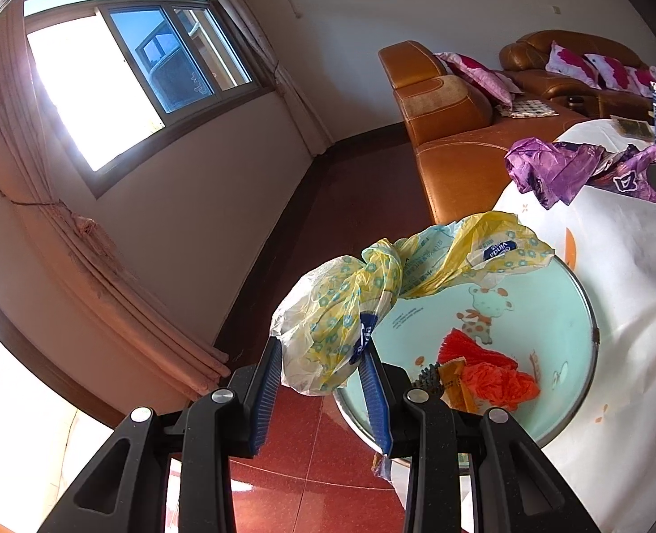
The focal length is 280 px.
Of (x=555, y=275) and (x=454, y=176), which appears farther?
(x=454, y=176)

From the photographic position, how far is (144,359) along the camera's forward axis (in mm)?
701

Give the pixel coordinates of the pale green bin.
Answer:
(587, 305)

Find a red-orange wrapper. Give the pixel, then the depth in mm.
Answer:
(489, 372), 232 mm

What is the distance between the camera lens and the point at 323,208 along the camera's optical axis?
6.253ft

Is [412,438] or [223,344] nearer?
[412,438]

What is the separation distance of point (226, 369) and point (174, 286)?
38.2 centimetres

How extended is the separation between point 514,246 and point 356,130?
2.719 metres

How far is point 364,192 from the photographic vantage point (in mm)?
1820

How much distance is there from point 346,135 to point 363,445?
8.493 feet

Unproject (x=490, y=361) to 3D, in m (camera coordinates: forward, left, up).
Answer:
(0.289, -0.206, -0.116)

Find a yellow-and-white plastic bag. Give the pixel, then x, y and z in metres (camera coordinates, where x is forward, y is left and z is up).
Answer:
(390, 287), at (0.113, -0.026, -0.009)

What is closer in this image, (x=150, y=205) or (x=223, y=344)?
(x=150, y=205)

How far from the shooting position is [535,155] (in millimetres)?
126

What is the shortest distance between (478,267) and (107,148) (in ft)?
4.100

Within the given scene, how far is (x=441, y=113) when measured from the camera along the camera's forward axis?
0.965 meters

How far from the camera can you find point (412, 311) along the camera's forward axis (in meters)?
0.314

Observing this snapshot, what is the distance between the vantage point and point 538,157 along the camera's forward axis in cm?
12.4

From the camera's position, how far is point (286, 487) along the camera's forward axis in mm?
618

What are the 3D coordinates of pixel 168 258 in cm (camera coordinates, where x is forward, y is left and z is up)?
(95.4, 62.4, 3.7)
